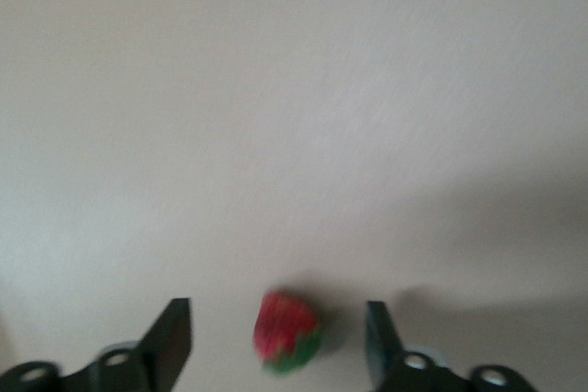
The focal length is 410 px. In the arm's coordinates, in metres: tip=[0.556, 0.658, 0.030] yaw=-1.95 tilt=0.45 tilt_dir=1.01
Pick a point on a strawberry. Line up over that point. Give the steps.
Strawberry: pixel (287, 331)
Spot straight below the gripper: (315, 290)
Error right in the picture ≈ -0.006 m
Error up in the picture ≈ -0.014 m
Picture right, in the arm's axes = (cos(yaw), sin(yaw)) = (cos(-1.95), sin(-1.95)) = (-0.370, -0.929)
Picture up, in the arm's axes = (-sin(yaw), cos(yaw)) = (0.929, -0.370)
Move = error right × picture right + error up × picture up = -0.006 × (-0.370, -0.929) + (-0.014) × (0.929, -0.370) = (-0.011, 0.011) m
Target = tip + move = (0.556, 0.658) + (-0.011, 0.011) = (0.545, 0.669) m
Length of the move = √((-0.011)² + 0.011²) = 0.016 m
Lined up before the move (within 0.02 m)? 0.016 < 0.02, so yes
